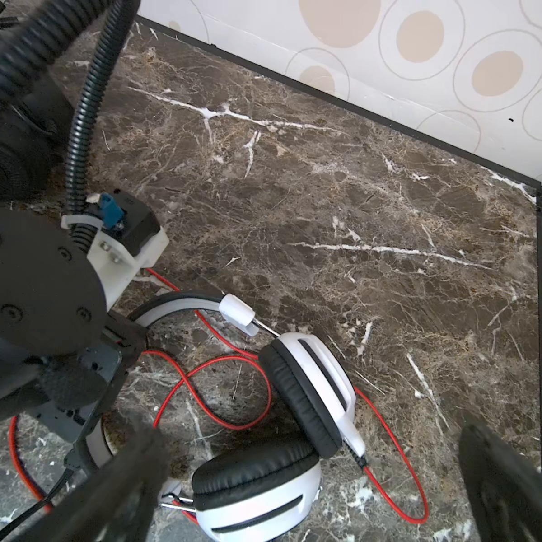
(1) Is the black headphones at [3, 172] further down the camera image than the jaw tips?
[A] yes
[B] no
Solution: B
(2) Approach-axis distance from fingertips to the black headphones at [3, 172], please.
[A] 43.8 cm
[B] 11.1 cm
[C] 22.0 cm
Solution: C
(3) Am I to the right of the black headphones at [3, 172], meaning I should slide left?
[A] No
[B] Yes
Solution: B
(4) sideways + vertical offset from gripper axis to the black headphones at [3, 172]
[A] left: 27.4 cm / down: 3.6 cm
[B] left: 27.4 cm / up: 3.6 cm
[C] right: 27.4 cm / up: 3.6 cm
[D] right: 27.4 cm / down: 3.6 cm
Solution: B
